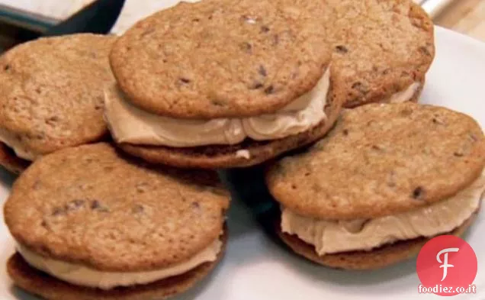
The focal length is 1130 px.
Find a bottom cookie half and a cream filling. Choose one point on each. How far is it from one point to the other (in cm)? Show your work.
Bottom cookie half: pixel (231, 151), depth ≈ 37.1 cm
Cream filling: pixel (213, 129), depth ≈ 36.7 cm
Gap in the image plane ≈ 0.9 cm
Depth gap = 37.1 - 36.7 = 0.4 cm
Distance = √(gap in the image plane² + depth gap²) = √(0.9² + 0.4²) = 1.0 cm
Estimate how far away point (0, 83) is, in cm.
41.6
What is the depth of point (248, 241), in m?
0.39
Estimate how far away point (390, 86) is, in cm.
41.6
